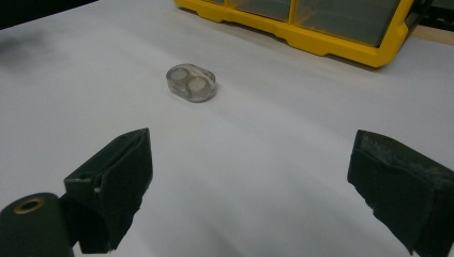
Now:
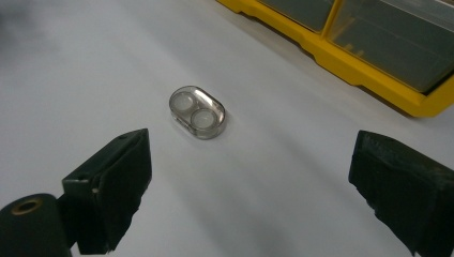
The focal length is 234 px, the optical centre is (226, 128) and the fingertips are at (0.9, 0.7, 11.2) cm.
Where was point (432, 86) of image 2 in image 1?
[380, 39]
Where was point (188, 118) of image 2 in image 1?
[184, 84]
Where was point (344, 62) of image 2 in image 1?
[312, 37]
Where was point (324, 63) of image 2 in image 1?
[296, 43]
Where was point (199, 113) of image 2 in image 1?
[192, 80]
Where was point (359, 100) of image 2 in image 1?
[329, 65]
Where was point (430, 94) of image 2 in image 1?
[380, 45]
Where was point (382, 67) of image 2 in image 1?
[342, 35]
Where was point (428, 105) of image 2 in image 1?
[382, 51]
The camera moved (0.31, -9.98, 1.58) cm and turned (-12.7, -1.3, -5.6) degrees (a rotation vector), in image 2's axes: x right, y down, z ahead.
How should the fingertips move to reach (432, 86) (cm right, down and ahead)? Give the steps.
Match in image 1: (380, 39)
Lens distortion: small
With the camera's turn undone = (380, 39) rotated by (12.7, 1.3, 5.6) degrees = (418, -10)
Shift in y = -10 − 86 = -96 px
Pixels from centre = -10 − 128 = -138 px
Depth = (focal length × move down − pixels from centre × move ahead) ÷ shift = (234 × (-9.98) − (-138) × 1.58) ÷ (-96) = (-2335.32 − (-218.04)) ÷ (-96) = -2117.28 ÷ (-96) = 22.1 cm
Right of the camera = (x − centre x) × depth ÷ focal length = (432 − 226) × 22.1 ÷ 234 = 19.5 cm
Down from the camera = (y − centre y) × depth ÷ focal length = (86 − 128) × 22.1 ÷ 234 = -4.0 cm
Offset = (right, down, depth) − fingertips = (19.5, -4.0, 22.1) − (0.9, 0.7, 11.2) = (18.6, -4.7, 10.9) cm
Between the fingers? no
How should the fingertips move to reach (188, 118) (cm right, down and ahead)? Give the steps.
Match in image 1: (184, 84)
Lens distortion: small
With the camera's turn undone = (184, 84) rotated by (12.7, 1.3, 5.6) degrees = (194, 23)
Shift in y = 23 − 118 = -95 px
Pixels from centre = 23 − 128 = -105 px
Depth = (focal length × move down − pixels from centre × move ahead) ÷ shift = (234 × (-9.98) − (-105) × 1.58) ÷ (-95) = (-2335.32 − (-165.9)) ÷ (-95) = -2169.42 ÷ (-95) = 22.8 cm
Right of the camera = (x − centre x) × depth ÷ focal length = (188 − 226) × 22.8 ÷ 234 = -3.7 cm
Down from the camera = (y − centre y) × depth ÷ focal length = (118 − 128) × 22.8 ÷ 234 = -1.0 cm
Offset = (right, down, depth) − fingertips = (-3.7, -1.0, 22.8) − (0.9, 0.7, 11.2) = (-4.6, -1.7, 11.6) cm
Between the fingers? no
